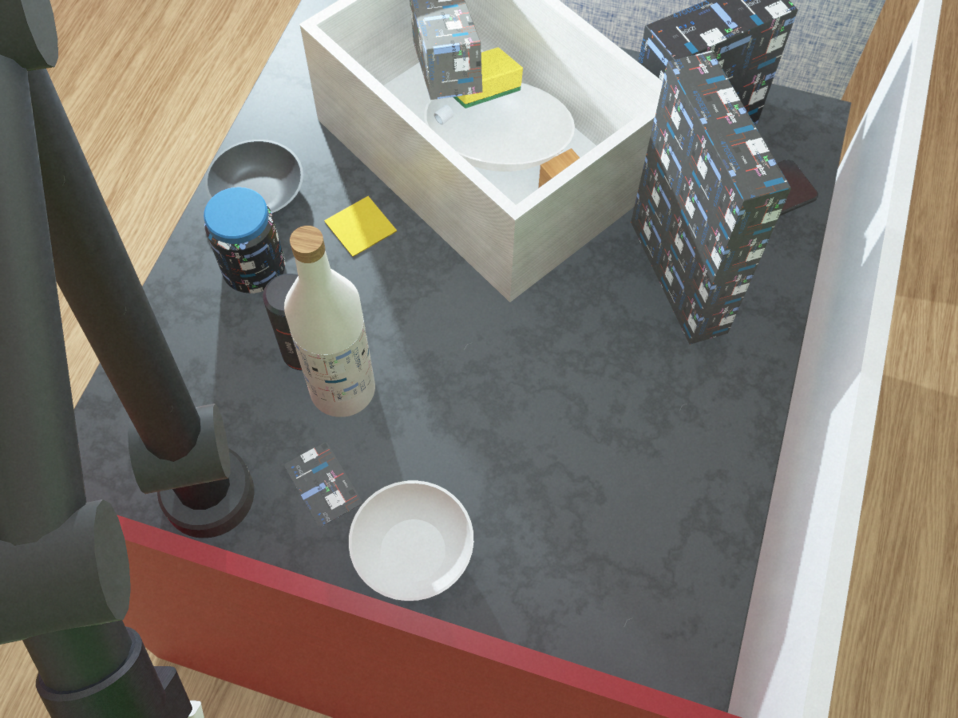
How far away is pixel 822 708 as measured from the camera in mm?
869

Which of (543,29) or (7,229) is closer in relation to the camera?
(7,229)

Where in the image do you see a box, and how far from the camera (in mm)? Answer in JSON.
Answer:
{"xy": [706, 196], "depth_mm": 1085}

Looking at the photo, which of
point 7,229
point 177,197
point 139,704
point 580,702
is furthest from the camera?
point 177,197

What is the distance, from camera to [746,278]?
3.764 feet

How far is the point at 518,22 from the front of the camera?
53.37 inches

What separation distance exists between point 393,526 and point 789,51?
37.90 inches

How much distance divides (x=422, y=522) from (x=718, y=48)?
636mm

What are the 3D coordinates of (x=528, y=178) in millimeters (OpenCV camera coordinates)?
(63, -233, 1364)

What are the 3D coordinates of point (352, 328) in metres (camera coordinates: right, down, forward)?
(-0.127, -0.031, 1.057)

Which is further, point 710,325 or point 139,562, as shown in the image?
point 710,325

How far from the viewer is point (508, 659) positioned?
95.5cm

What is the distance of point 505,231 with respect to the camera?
116.6 cm

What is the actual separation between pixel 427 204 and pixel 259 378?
29.4 centimetres

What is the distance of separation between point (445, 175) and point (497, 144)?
0.629 ft

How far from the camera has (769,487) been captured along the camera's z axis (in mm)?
1169

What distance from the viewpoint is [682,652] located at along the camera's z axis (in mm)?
1083

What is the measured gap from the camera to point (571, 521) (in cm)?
114.9
